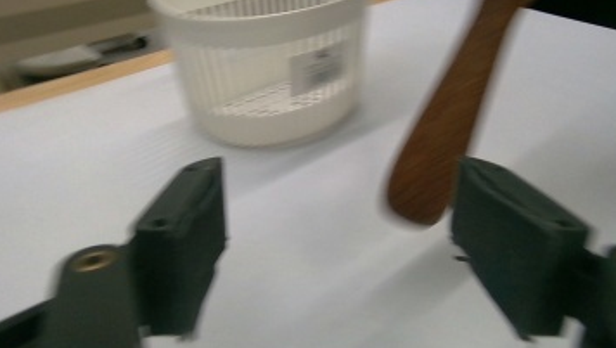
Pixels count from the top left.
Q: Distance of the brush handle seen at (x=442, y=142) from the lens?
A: 0.166 m
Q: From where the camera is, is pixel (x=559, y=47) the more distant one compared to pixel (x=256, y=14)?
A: Yes
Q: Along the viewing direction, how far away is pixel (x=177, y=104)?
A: 0.343 m
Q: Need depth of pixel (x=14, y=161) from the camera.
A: 0.285 m
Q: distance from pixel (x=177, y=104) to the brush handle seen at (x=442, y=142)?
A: 0.257 m
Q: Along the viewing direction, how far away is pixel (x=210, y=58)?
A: 0.241 m
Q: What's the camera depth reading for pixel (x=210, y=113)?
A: 0.274 m
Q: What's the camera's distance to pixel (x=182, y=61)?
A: 0.258 m
